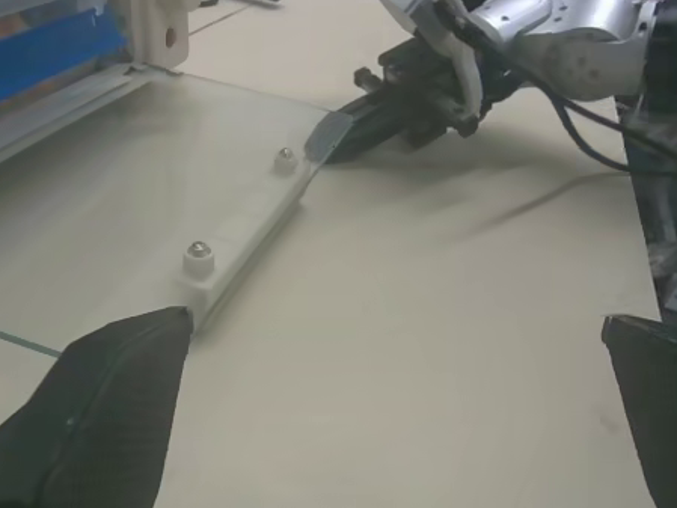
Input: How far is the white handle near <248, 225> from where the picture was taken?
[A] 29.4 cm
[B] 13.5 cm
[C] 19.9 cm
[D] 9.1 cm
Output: A
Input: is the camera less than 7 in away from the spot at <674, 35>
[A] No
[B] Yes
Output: A
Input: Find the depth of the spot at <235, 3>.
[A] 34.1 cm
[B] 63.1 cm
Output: B
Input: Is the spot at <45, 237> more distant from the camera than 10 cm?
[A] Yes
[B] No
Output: A
